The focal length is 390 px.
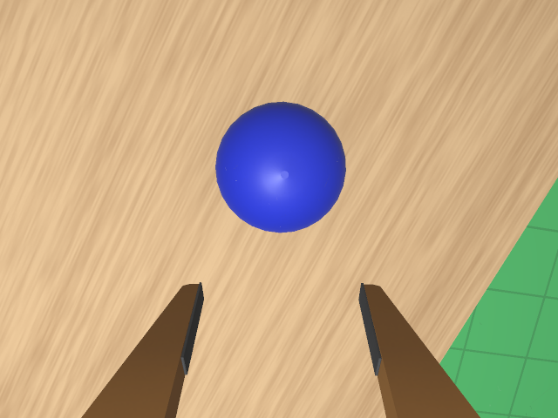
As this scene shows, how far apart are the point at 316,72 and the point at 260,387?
20.5 centimetres

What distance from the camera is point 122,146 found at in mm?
230

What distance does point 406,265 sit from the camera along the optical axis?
252 mm

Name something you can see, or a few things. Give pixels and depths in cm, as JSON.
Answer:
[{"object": "ball", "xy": [281, 167], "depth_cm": 17.0}]

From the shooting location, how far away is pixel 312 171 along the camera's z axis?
6.81 inches

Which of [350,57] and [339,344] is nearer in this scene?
[350,57]

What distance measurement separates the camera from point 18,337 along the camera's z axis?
24.9cm

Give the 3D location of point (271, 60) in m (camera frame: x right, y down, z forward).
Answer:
(-0.004, -0.085, 0.225)

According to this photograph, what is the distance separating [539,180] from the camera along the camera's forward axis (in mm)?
245

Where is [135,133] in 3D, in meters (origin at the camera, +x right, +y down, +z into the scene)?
(-0.084, -0.044, 0.229)

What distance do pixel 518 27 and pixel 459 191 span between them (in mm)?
99

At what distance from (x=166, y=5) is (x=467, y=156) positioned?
0.196 metres

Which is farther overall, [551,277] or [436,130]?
[551,277]

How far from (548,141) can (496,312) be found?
0.375ft

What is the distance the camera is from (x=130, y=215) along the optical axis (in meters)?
0.238

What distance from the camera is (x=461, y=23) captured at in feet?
0.741

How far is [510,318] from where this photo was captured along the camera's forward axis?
0.263m

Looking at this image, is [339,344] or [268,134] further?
[339,344]
